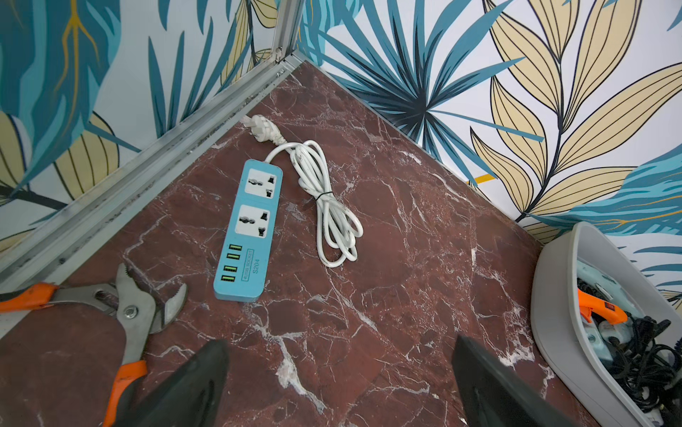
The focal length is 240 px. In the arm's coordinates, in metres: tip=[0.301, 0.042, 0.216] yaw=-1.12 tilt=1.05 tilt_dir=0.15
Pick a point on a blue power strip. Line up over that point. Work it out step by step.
Blue power strip: pixel (245, 255)
Spot straight below the gripper: (255, 351)
Error right in the image ≈ -0.029 m
Error up in the image ≈ 0.085 m
Image right, in the arm's axes = (cos(yaw), sin(yaw)) = (cos(-1.12), sin(-1.12)) = (0.436, -0.900)
Image up, in the arm's axes = (-sin(yaw), cos(yaw)) = (0.900, 0.436)
Move = error right · image right + error up · image up = -0.029 · (0.436, -0.900) + 0.085 · (0.900, 0.436) = (0.064, 0.063) m
Goal = tip + move = (0.301, 0.042) + (0.064, 0.063) = (0.365, 0.105) m
Distance to move = √(0.064² + 0.063²) = 0.090 m
Already lined up (within 0.02 m)? 0.090 ≥ 0.02, so no
